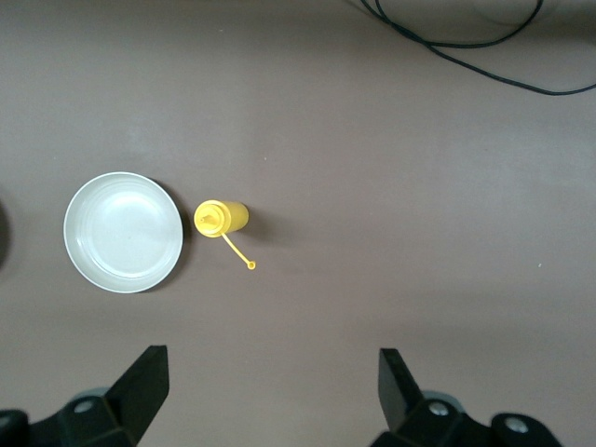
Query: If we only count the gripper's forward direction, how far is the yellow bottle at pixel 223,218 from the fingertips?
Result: 29 centimetres.
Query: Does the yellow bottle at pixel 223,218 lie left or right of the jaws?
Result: Left.
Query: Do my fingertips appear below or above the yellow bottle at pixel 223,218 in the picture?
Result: Below.
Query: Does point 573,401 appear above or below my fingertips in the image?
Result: Below.
